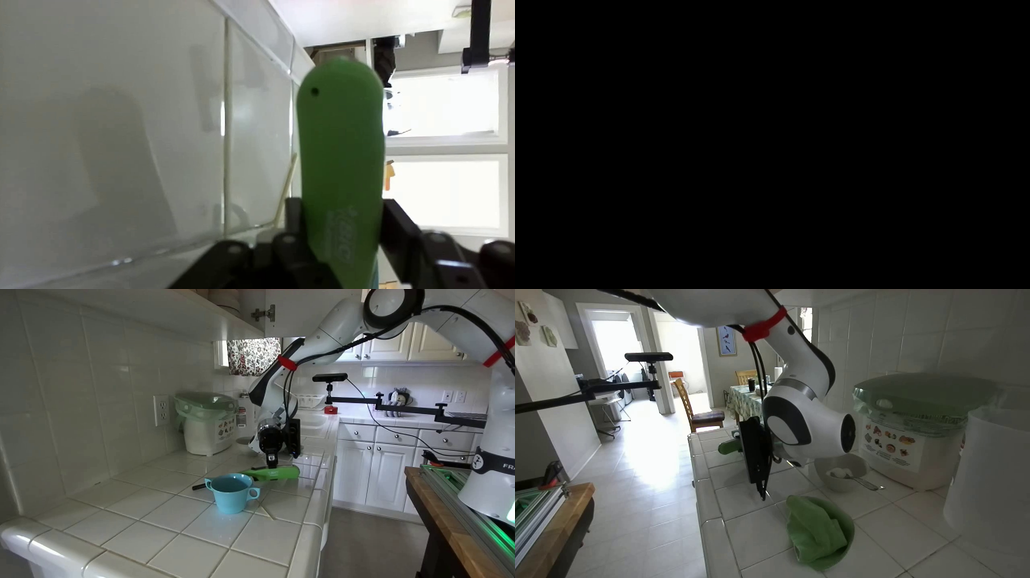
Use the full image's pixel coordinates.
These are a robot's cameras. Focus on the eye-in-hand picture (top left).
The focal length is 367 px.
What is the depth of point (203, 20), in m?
0.16
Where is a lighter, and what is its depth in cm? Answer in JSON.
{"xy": [342, 145], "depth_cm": 14.1}
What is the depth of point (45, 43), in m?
0.09
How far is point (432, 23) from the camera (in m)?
3.35
